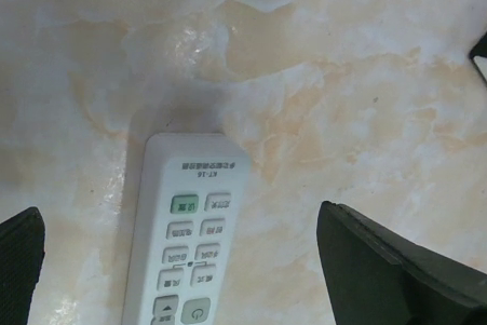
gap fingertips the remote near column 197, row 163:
22mm
